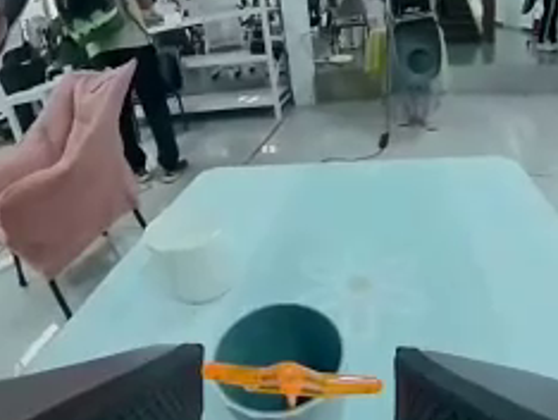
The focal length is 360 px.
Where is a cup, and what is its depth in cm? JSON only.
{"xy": [191, 258], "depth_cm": 39.1}
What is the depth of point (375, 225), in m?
0.507
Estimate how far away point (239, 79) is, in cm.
425.1
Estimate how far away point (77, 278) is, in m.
1.598
